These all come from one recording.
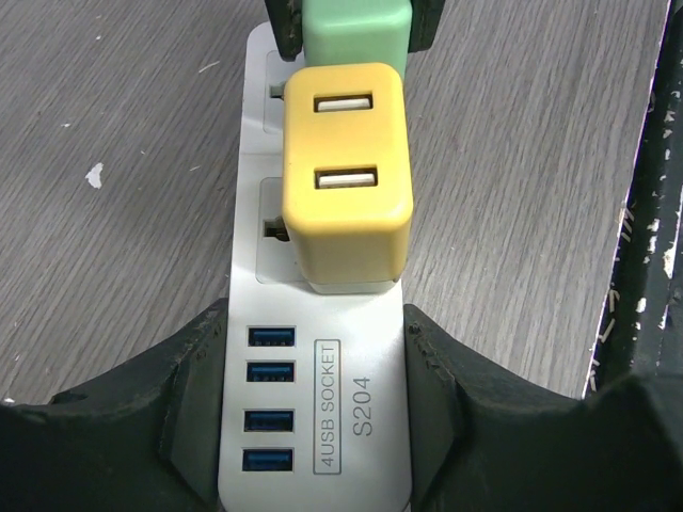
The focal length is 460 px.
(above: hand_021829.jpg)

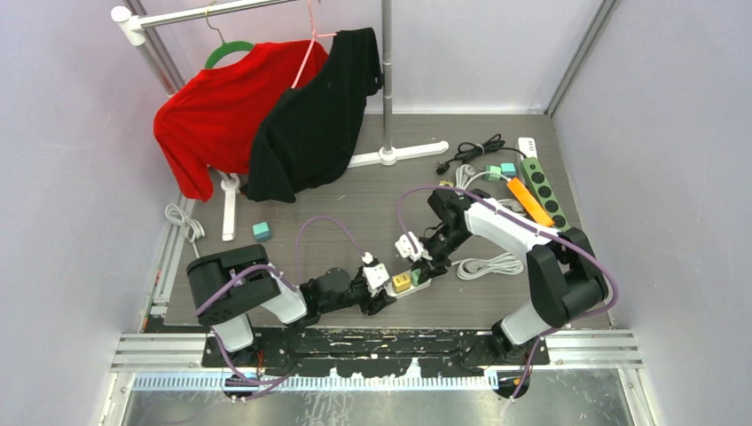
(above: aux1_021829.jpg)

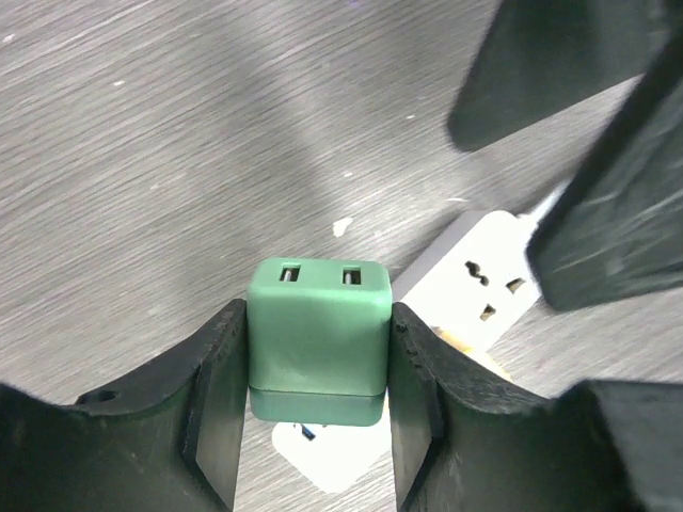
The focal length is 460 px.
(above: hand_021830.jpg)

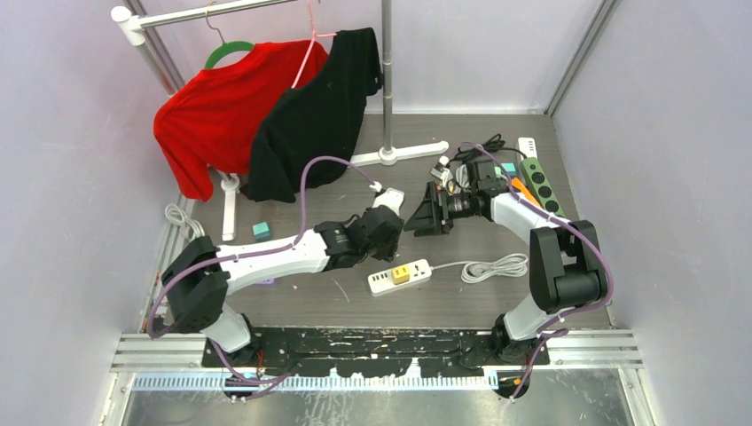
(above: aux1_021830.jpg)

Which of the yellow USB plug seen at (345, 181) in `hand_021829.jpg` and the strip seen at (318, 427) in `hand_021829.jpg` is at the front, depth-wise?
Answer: the yellow USB plug
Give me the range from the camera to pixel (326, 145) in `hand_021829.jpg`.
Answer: roughly 92 millimetres
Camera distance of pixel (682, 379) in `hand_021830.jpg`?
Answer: roughly 281 millimetres
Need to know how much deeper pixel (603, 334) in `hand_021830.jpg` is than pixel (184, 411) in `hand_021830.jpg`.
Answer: roughly 195 millimetres
